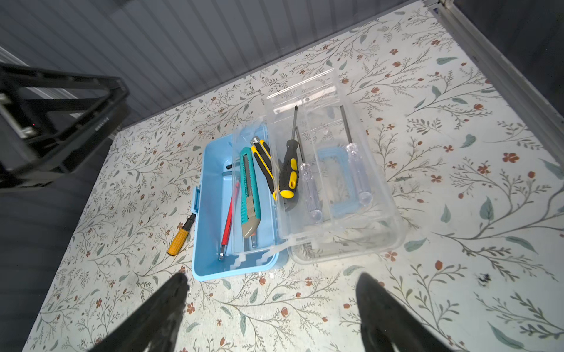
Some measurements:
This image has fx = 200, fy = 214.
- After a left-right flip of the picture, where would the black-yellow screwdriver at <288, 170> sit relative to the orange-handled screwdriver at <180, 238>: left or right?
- Left
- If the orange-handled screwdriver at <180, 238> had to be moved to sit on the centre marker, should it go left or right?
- Right
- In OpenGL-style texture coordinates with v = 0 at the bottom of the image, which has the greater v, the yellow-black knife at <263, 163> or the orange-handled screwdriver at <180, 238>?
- The yellow-black knife
